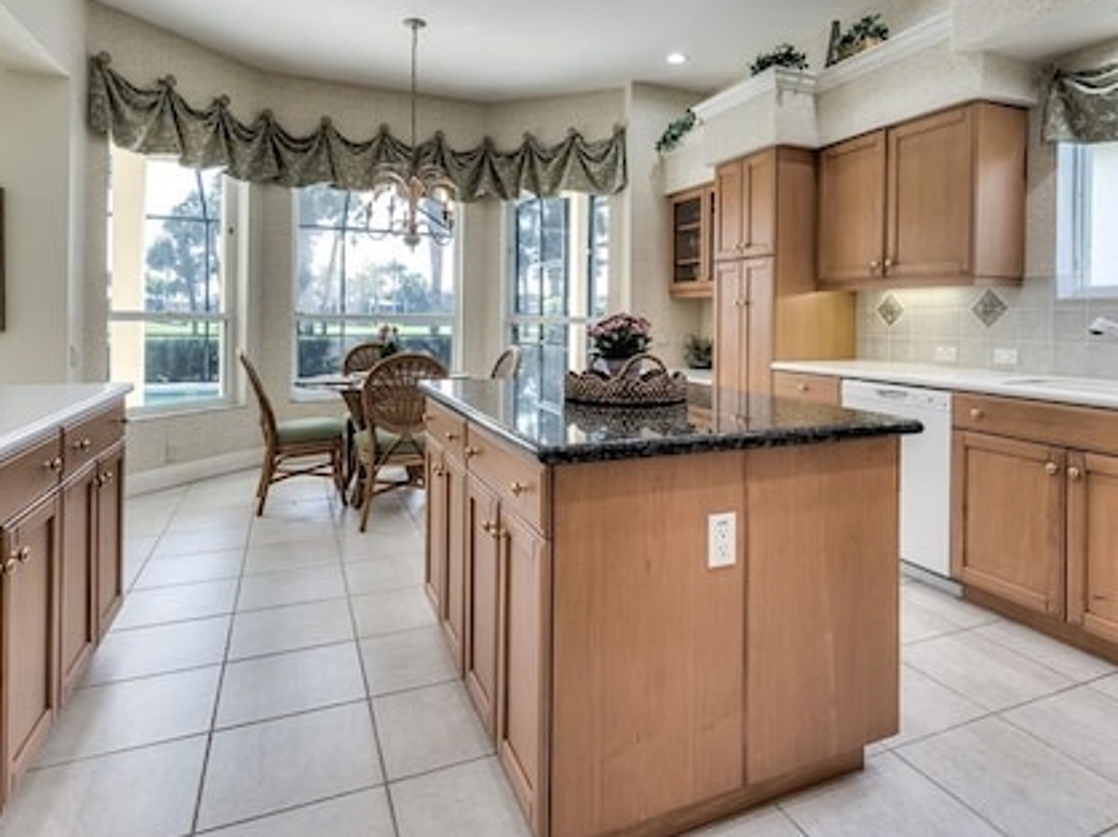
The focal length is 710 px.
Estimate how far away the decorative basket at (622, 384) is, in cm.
210.2
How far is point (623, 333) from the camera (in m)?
2.299
